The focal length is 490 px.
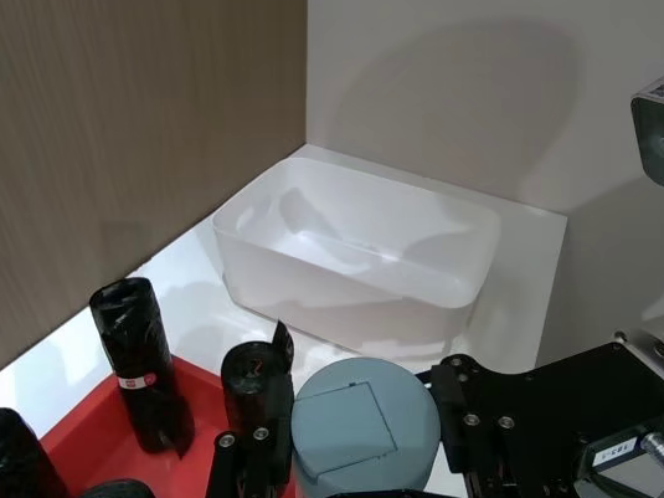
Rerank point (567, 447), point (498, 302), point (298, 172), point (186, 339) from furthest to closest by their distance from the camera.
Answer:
point (298, 172) → point (498, 302) → point (186, 339) → point (567, 447)

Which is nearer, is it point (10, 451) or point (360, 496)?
point (360, 496)

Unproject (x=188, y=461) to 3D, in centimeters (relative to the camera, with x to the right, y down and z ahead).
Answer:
(-12.8, 18.9, 44.4)

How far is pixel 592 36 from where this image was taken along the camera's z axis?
0.626m

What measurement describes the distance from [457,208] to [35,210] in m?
0.464

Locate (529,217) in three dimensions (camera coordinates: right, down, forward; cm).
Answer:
(31.6, -5.0, 77.2)

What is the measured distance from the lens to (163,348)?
0.410 metres

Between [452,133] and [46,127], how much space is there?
57.7 cm

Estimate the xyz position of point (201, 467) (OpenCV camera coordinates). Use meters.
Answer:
(-0.115, 0.192, 0.439)

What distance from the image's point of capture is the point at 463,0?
0.675 metres

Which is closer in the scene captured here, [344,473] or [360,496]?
[360,496]

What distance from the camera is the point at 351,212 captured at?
671 mm

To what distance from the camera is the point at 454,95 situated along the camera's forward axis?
75.5cm

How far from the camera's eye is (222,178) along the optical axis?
0.753 meters

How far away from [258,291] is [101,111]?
0.843 ft

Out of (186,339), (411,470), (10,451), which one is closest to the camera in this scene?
(411,470)

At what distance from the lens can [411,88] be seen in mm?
783

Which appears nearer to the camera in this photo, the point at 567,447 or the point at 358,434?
the point at 358,434

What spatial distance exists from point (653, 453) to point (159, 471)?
384mm

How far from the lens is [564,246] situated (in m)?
0.805

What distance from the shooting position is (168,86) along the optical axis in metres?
0.590

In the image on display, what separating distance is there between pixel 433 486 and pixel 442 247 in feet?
0.984

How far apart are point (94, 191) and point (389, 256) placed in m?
0.376
